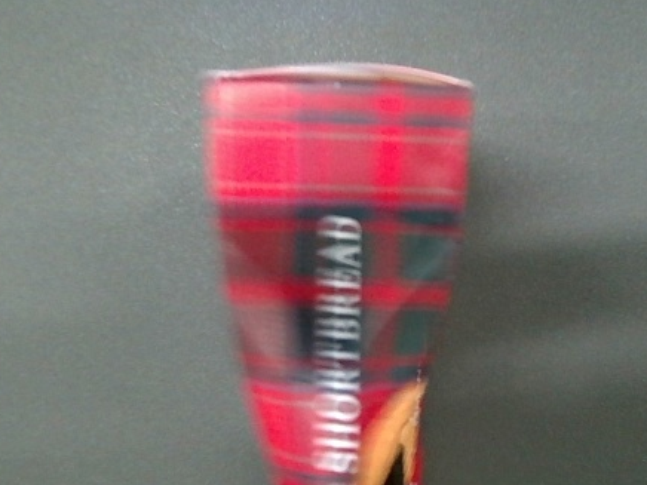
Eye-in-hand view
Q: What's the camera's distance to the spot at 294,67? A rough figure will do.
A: 22 centimeters
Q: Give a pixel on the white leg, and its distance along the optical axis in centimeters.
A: This image doesn't seem to have a white leg in it.
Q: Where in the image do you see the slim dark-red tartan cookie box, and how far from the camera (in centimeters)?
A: 337,321, 13 centimeters
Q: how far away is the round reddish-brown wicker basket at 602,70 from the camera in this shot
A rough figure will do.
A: I can't find the round reddish-brown wicker basket in this picture.
